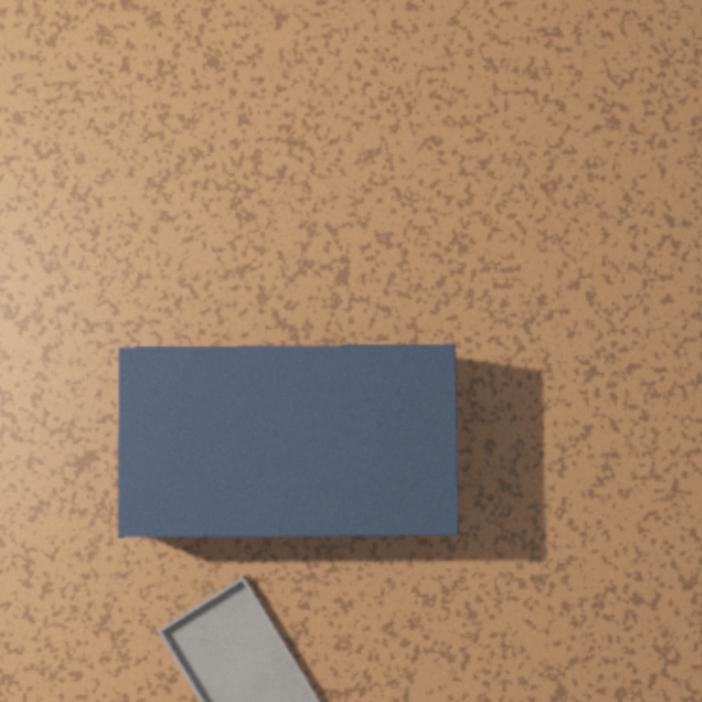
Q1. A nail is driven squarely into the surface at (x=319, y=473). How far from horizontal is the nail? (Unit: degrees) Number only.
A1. 90

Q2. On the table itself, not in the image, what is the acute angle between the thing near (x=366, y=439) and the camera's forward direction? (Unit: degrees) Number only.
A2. 89

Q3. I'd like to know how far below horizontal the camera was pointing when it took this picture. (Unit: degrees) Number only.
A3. 84

